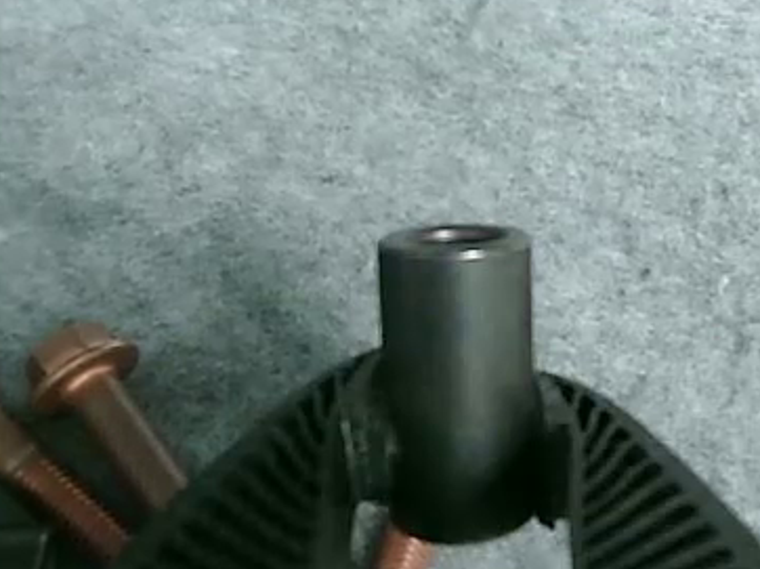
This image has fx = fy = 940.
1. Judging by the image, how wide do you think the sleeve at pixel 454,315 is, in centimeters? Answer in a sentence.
Measured across, the sleeve at pixel 454,315 comes to 1.9 cm.
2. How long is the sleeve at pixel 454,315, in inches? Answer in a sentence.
Lengthwise, the sleeve at pixel 454,315 comes in at around 1.5 in.
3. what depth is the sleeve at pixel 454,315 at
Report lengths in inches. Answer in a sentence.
From where the picture was taken, the sleeve at pixel 454,315 is about 4.4 in away.
